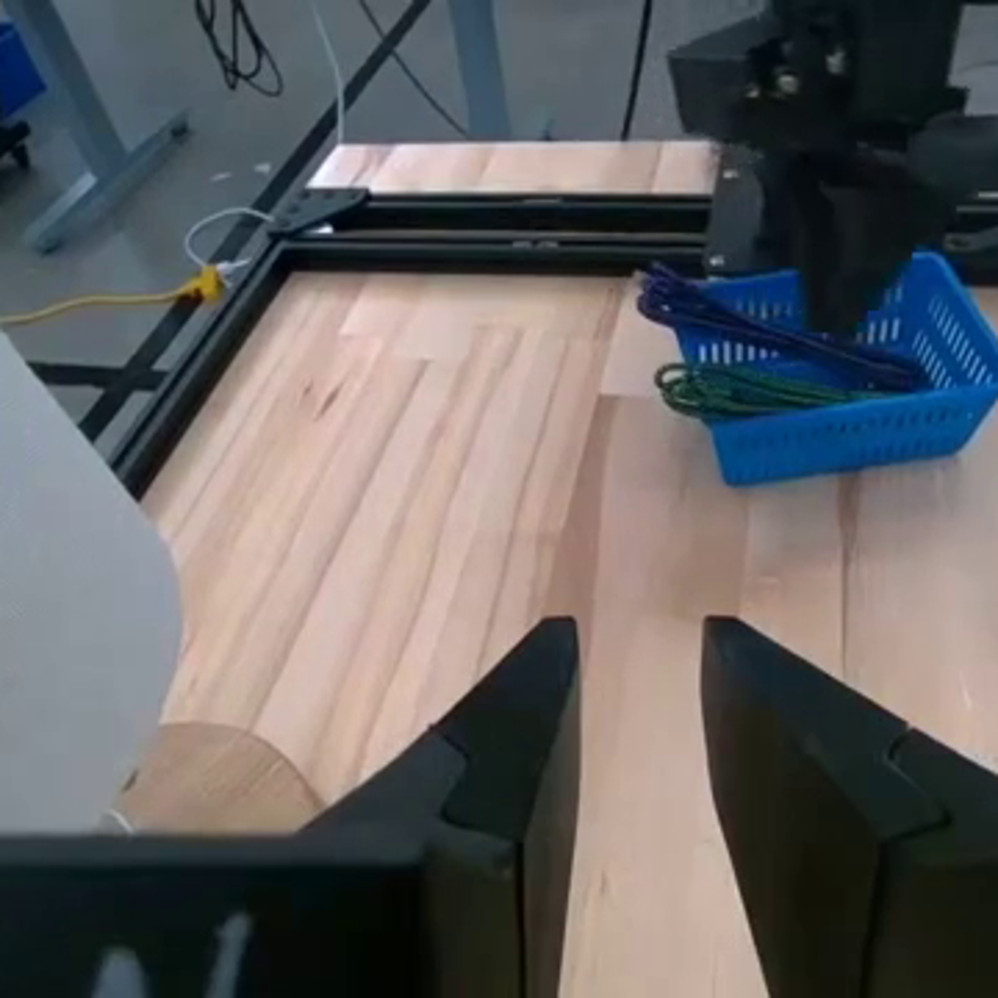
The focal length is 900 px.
[request] Tell me whether the jaws would still fall short of the blue basket @ (905, 428) once pushed 240mm along their axis. (Y/N)
[reply] Y
[request] side-to-side offset of the blue basket @ (905, 428) from fingertips
Reply in plain English.
[reply] Probably 155mm to the right.
